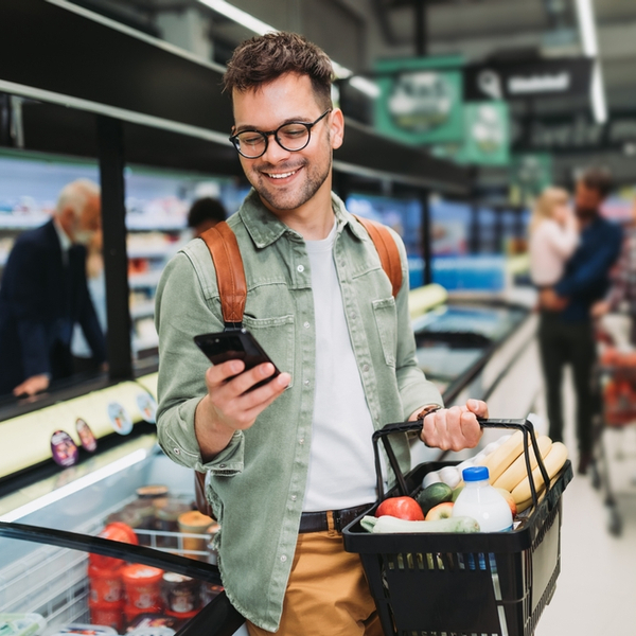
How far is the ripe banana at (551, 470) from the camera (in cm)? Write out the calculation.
Opposite edges: (565, 446), (516, 503)
Real size ≈ 17.0 cm
Size in pixels = √((565 - 516)² + (503 - 446)²) = 75 px
Focal length ≈ 760 px
Depth = focal length · real size / size in pixels = 760 · 17.0 / 75 = 172.3 cm
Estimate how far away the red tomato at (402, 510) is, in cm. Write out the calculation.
Opposite edges: (375, 512), (424, 517)
Real size ≈ 10.4 cm
Size in pixels = √((424 - 375)² + (517 - 512)²) = 49 px
Depth = focal length · real size / size in pixels = 760 · 10.4 / 49 = 161.3 cm
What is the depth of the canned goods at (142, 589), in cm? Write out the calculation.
Opposite edges: (135, 563), (135, 615)
Real size ≈ 13.3 cm
Size in pixels = 615 - 563 = 52 px
Depth = focal length · real size / size in pixels = 760 · 13.3 / 52 = 194.4 cm
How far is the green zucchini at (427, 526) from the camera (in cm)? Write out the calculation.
Opposite edges: (360, 523), (479, 526)
Real size ≈ 22.3 cm
Size in pixels = √((479 - 360)² + (526 - 523)²) = 119 px
Depth = focal length · real size / size in pixels = 760 · 22.3 / 119 = 142.4 cm
